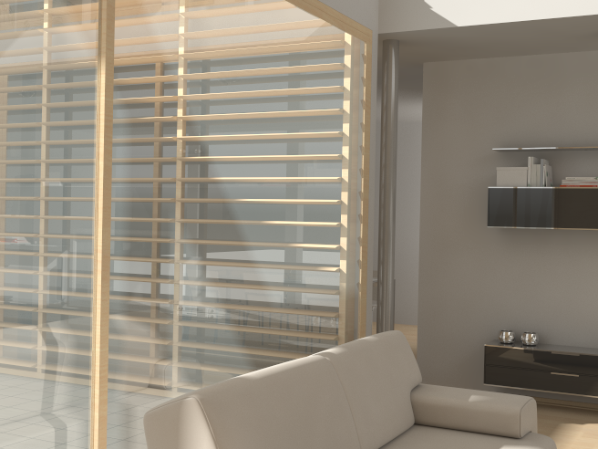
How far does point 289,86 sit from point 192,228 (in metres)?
1.20

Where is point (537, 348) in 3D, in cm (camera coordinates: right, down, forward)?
(178, 92, 597)

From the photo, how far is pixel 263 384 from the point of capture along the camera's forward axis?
9.15 feet

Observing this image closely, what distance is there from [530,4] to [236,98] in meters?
2.25

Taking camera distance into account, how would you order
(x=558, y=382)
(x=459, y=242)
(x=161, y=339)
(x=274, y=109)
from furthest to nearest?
(x=459, y=242) → (x=558, y=382) → (x=274, y=109) → (x=161, y=339)

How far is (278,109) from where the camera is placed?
4462 mm

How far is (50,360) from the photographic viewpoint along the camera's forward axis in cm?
305

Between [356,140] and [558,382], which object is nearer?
[356,140]

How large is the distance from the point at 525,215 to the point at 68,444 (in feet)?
12.9

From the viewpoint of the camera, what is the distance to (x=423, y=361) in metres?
6.66

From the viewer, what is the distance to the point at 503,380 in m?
6.05

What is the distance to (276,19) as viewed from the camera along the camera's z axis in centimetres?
442

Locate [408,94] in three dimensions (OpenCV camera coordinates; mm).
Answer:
(1144, -1351, 8377)

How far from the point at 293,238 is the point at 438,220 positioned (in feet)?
7.47

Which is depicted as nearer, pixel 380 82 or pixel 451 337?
pixel 451 337

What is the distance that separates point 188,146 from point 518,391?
12.4 ft

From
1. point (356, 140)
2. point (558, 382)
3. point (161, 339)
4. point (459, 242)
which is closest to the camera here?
point (161, 339)

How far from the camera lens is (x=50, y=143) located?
302 centimetres

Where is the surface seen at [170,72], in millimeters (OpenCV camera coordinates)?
(-568, -674, 3609)

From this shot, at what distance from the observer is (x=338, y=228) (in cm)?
518

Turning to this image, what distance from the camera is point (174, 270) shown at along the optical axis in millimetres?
3665

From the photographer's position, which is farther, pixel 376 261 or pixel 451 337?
pixel 376 261

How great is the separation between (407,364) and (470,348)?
2.76 metres
